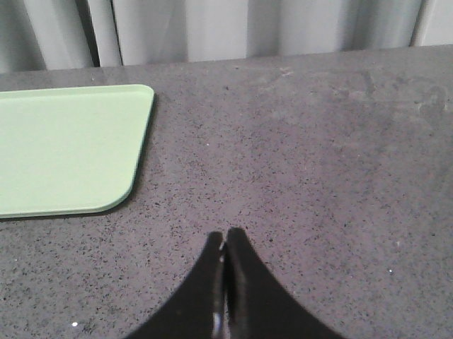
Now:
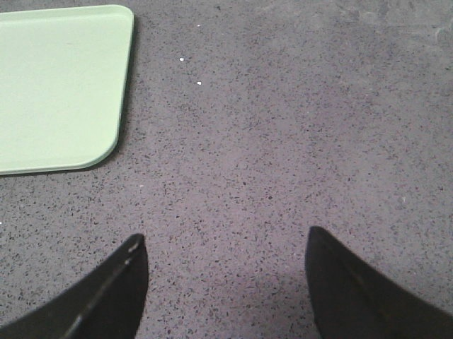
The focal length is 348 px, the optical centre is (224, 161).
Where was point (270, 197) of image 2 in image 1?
[270, 240]
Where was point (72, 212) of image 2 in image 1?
[84, 251]
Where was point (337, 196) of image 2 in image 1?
[334, 240]
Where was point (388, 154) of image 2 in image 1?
[381, 204]
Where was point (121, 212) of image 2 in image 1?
[129, 252]
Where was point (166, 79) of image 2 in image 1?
[179, 141]
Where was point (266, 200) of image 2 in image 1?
[267, 243]
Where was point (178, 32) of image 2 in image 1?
[191, 106]
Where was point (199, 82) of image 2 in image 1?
[207, 144]
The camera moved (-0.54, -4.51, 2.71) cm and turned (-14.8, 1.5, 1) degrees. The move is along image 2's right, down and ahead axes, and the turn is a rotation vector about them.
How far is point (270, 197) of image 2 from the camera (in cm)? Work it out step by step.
Same point in image 1: (270, 240)
Lens distortion: small
Without the rotation = (270, 240) rotated by (14.8, -1.5, -1) degrees = (260, 148)
Disparity in y = 148 − 197 = -49 px
Pixels from centre = 148 − 161 = -13 px
Depth = (focal length × move down − pixels from centre × move ahead) ÷ disparity = (348 × (-4.51) − (-13) × 2.71) ÷ (-49) = (-1569.48 − (-35.23)) ÷ (-49) = -1534.25 ÷ (-49) = 31.3 cm
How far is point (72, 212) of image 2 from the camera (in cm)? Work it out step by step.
Same point in image 1: (84, 251)
Lens distortion: small
Without the rotation = (84, 251) rotated by (14.8, -1.5, -1) degrees = (79, 162)
Disparity in y = 162 − 212 = -50 px
Pixels from centre = 162 − 161 = 1 px
Depth = (focal length × move down − pixels from centre × move ahead) ÷ disparity = (348 × (-4.51) − 1 × 2.71) ÷ (-50) = (-1569.48 − 2.71) ÷ (-50) = -1572.19 ÷ (-50) = 31.4 cm
